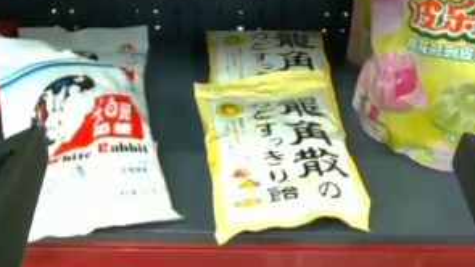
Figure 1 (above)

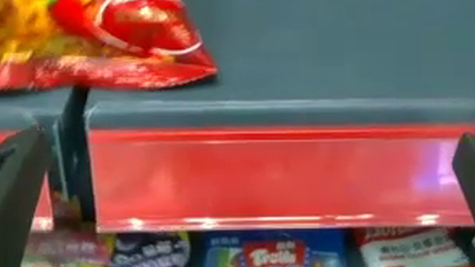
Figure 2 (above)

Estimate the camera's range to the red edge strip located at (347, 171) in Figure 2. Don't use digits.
Seven inches.
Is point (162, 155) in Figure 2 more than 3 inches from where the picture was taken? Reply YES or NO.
YES.
